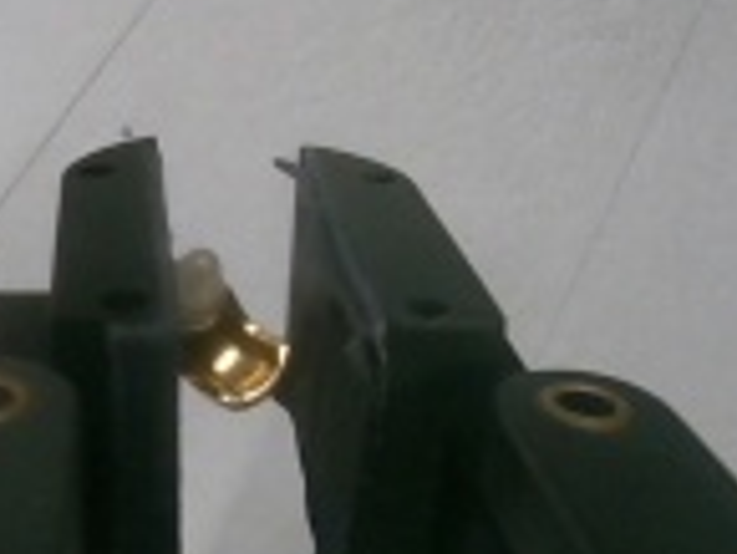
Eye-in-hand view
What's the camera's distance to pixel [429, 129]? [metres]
0.205 m
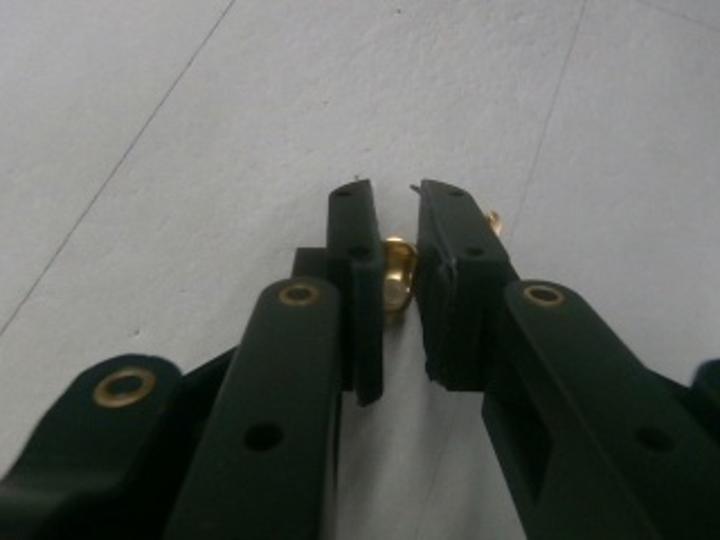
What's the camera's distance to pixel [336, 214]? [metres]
0.090 m
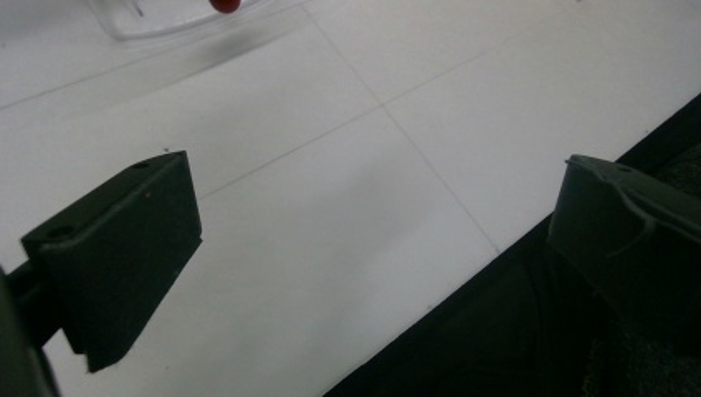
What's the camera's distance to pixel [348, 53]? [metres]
0.224 m
